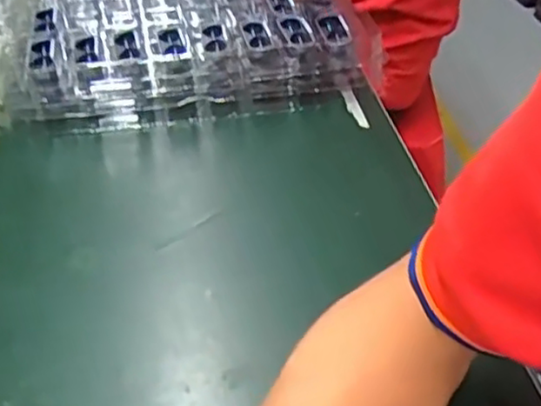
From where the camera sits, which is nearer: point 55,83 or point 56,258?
point 56,258

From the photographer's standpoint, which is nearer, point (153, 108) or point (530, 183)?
point (530, 183)

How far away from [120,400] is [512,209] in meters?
0.236

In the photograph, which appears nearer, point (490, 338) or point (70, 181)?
point (490, 338)

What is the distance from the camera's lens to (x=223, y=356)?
0.399 m

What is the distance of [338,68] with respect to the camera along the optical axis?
0.620 metres

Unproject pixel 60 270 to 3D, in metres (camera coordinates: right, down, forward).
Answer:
(-0.142, 0.046, 0.460)

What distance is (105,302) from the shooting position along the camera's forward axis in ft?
1.435

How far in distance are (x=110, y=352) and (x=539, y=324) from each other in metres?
0.245

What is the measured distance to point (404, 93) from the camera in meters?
1.046

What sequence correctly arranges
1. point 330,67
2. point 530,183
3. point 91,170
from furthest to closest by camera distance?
point 330,67, point 91,170, point 530,183

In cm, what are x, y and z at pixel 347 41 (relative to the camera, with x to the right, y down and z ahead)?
(6.9, -14.6, 61.7)

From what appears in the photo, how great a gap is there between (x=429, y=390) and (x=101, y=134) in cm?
38.3

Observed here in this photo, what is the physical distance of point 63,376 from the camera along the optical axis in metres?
0.393

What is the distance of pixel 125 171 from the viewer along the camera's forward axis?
0.562 meters

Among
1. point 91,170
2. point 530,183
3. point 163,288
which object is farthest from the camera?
point 91,170

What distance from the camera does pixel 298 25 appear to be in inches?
25.43

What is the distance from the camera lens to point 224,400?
0.376 meters

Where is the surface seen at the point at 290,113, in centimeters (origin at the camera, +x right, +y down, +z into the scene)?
(1.8, -8.1, 62.1)

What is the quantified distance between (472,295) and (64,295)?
0.272m

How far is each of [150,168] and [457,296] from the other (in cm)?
33.8

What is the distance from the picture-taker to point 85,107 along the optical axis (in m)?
0.579

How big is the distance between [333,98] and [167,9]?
0.203 m
